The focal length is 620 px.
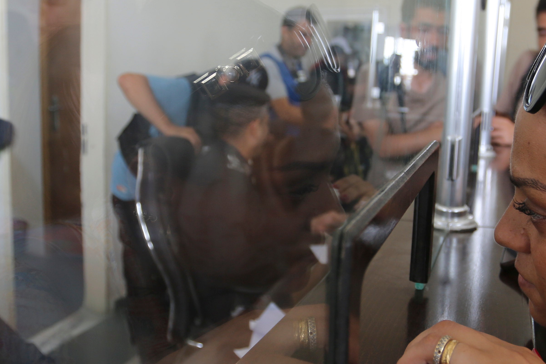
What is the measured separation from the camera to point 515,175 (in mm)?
620

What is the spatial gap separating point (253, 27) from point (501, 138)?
127 centimetres

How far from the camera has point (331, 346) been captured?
0.38m

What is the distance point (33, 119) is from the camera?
0.99 m

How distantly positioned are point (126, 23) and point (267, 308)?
747mm

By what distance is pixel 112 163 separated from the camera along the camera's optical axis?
4.39 ft

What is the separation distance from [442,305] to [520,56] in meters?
3.34

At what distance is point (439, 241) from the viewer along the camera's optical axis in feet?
3.93

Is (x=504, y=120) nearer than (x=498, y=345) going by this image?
No

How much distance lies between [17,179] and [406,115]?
3.98ft

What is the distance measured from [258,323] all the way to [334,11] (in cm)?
153

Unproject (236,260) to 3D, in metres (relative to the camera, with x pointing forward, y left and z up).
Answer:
(1.70, 0.09, -0.22)

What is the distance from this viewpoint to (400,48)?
1923 mm

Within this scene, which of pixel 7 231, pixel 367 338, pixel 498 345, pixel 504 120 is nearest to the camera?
pixel 498 345

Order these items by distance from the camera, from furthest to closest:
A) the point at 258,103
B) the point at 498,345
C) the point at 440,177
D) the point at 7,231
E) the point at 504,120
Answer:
the point at 504,120, the point at 258,103, the point at 440,177, the point at 7,231, the point at 498,345

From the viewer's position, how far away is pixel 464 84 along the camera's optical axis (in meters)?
1.30

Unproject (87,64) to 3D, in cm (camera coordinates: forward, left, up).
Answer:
(126, 36, 23)

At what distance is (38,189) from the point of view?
0.99 metres

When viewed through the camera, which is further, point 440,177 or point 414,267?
point 440,177

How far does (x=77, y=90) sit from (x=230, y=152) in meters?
0.54

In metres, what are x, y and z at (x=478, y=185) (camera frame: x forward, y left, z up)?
(1.92, -0.65, -0.01)

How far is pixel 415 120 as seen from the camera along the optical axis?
6.02ft

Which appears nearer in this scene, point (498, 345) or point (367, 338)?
point (498, 345)
